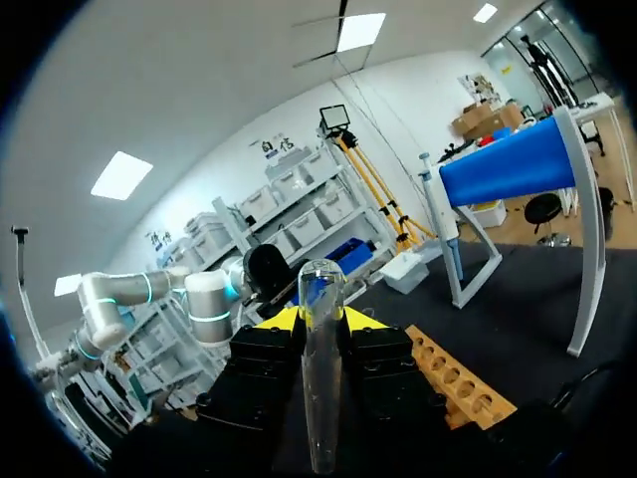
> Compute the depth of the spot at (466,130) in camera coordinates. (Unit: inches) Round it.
90 in
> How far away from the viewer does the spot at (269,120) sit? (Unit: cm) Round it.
235 cm
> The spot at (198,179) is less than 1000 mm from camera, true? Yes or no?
No
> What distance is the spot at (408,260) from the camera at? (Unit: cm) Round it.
57 cm
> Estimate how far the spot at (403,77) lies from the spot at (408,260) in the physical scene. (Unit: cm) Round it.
336 cm
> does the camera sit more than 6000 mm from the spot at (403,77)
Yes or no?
No
